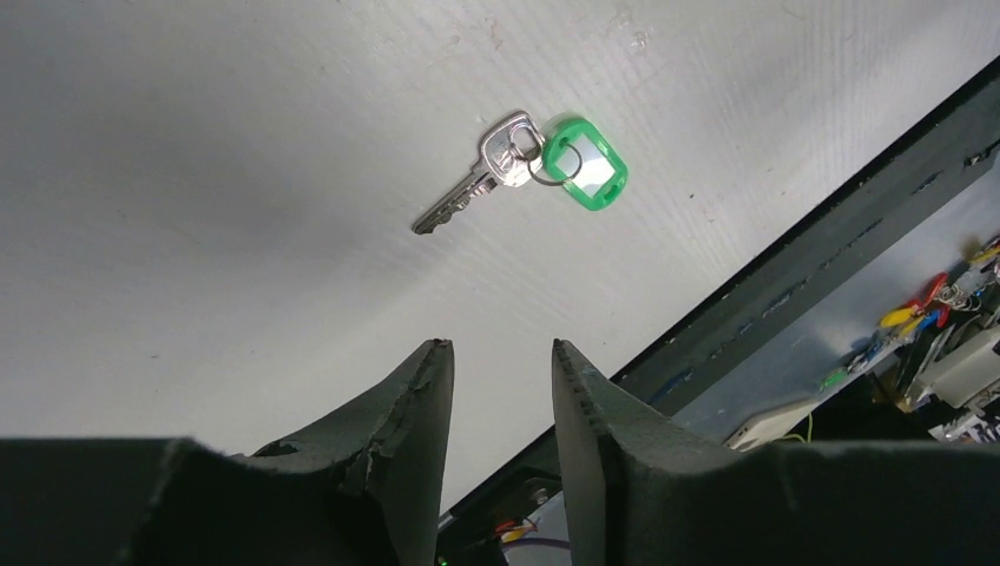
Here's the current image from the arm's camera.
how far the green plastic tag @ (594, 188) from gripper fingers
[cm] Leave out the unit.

8.2

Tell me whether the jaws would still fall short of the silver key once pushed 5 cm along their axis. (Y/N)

Y

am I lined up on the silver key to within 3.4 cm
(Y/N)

Y

